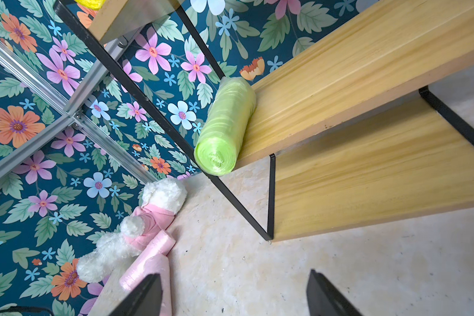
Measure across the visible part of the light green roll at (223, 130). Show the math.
True size ~ 13.2 cm
Endpoints: (209, 173), (242, 77)
Size in pixels = sqrt((242 - 209)**2 + (173 - 77)**2) = 102 px
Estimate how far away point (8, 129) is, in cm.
57.4
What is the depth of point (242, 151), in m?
0.24
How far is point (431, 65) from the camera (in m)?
0.15
